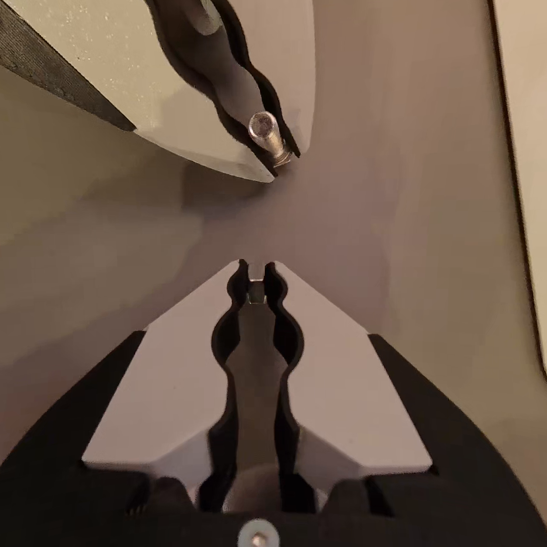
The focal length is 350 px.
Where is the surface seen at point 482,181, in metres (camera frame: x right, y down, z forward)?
(0.090, -0.039, 0.161)

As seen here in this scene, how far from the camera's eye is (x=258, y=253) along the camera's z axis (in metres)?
0.156

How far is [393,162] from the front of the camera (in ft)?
0.528

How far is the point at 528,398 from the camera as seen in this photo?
0.501 ft

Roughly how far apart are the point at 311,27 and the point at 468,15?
99 mm

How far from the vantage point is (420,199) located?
0.160m

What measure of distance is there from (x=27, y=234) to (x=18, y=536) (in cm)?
14.0

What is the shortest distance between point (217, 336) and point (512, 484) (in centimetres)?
6.8

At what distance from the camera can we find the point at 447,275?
15.7 cm

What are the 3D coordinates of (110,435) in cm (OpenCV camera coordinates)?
(-3.2, 3.2, 6.4)

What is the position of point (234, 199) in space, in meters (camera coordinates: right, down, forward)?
(-0.018, -0.031, 0.158)

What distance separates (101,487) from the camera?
2.19 inches

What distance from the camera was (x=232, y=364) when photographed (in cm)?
15.1

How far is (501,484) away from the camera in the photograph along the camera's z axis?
60 mm

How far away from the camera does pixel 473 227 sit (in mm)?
159

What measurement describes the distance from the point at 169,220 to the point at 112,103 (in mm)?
57
